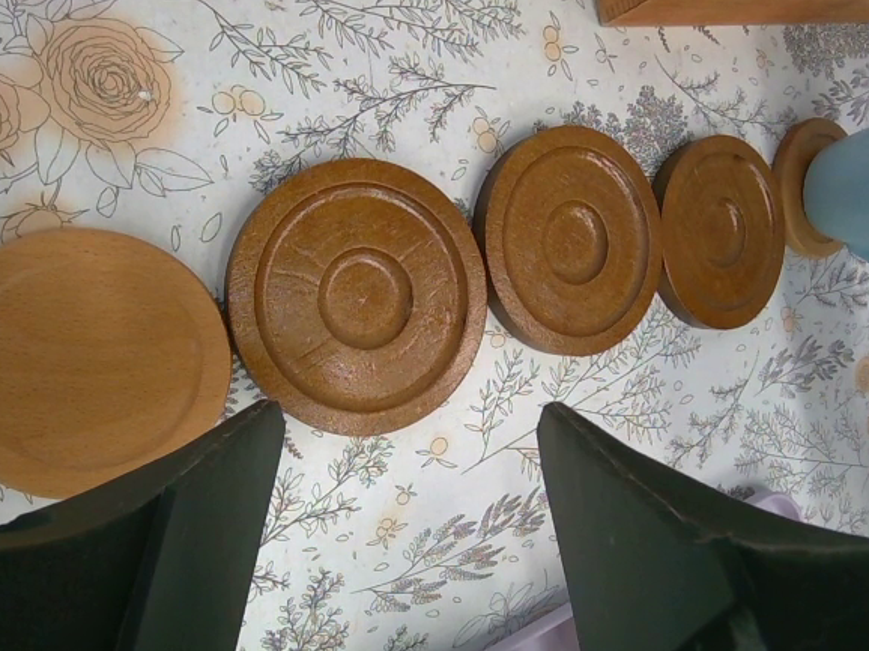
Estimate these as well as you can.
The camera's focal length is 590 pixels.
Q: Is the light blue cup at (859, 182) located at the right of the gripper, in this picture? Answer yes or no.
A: Yes.
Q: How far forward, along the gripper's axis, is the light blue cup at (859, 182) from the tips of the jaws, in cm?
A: Approximately 19.8 centimetres.
